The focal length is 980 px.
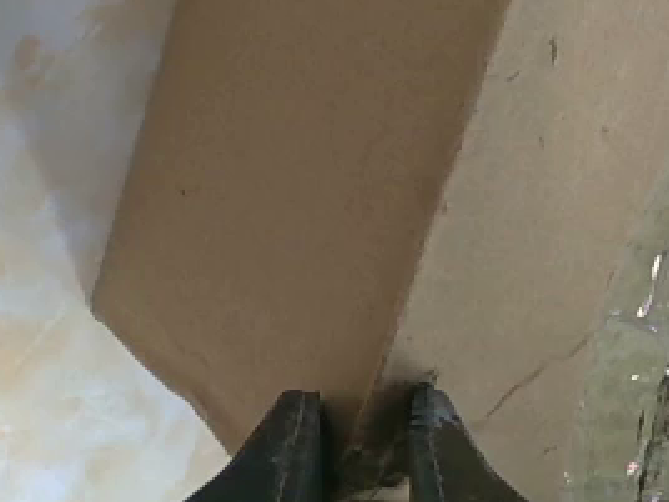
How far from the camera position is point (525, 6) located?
12.9cm

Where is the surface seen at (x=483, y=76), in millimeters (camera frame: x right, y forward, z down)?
(20, 129, -23)

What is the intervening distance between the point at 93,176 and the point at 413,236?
4.06 inches

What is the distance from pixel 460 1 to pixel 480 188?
2.6 centimetres

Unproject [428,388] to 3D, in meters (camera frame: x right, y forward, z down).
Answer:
(0.014, 0.143, 0.020)

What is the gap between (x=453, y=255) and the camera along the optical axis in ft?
0.447

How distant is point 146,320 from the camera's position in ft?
0.644

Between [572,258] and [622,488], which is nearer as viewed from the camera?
[572,258]

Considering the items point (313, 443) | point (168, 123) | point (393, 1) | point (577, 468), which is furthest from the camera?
point (168, 123)

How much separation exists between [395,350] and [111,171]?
10.4 cm

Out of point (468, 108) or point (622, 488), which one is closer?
point (468, 108)

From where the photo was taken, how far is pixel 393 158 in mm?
140

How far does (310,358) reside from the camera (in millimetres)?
147

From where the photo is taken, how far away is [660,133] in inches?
6.03

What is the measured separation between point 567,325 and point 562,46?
0.046m

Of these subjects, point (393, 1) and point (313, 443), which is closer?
point (313, 443)

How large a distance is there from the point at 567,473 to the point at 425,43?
0.079 m

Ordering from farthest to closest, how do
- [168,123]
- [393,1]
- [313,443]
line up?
[168,123] > [393,1] > [313,443]

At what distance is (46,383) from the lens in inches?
8.82

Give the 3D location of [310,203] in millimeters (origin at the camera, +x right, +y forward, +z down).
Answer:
(-4, 155, -7)

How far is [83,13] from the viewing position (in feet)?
0.665

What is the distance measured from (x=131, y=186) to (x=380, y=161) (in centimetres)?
8.8

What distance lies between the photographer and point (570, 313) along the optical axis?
6.11 inches
